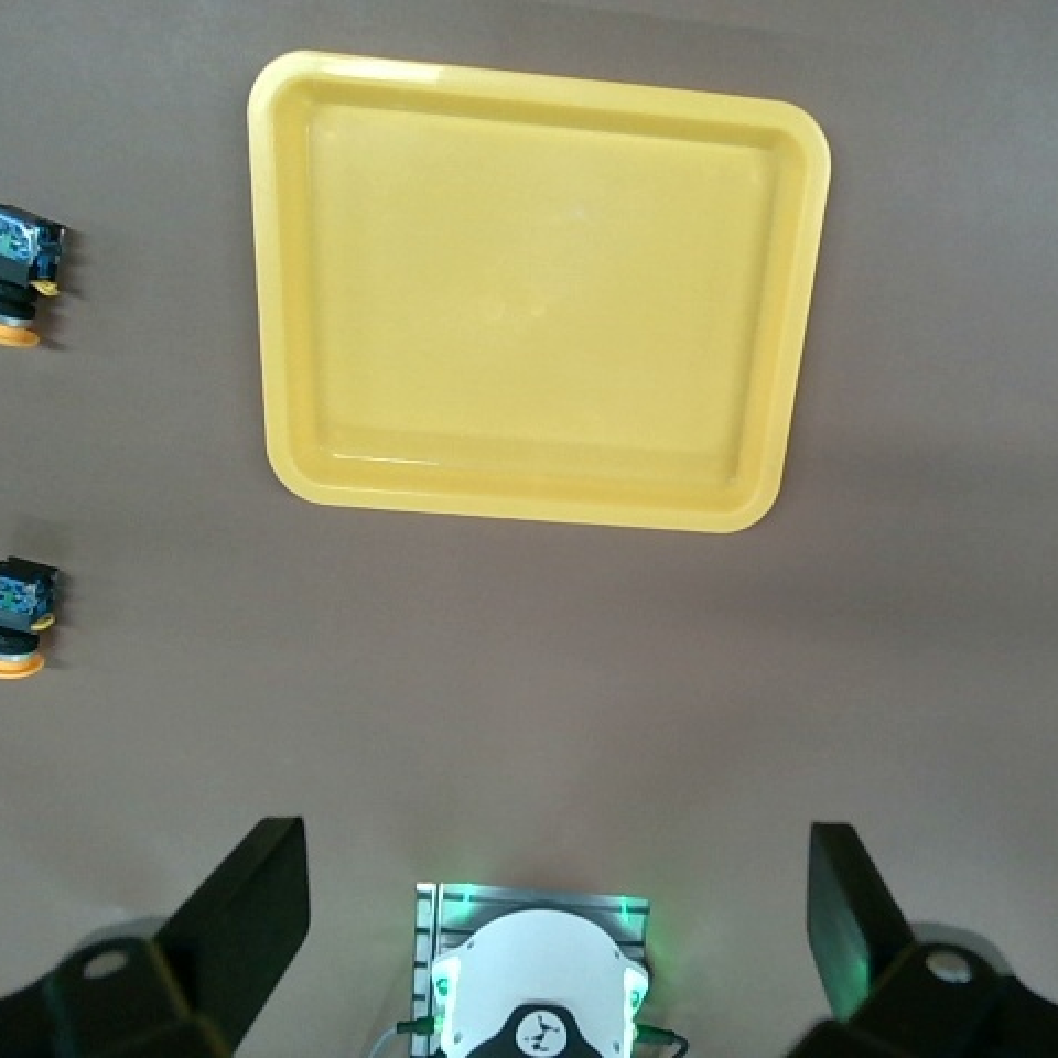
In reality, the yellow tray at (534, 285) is 331mm wide.
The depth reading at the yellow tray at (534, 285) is 539mm.
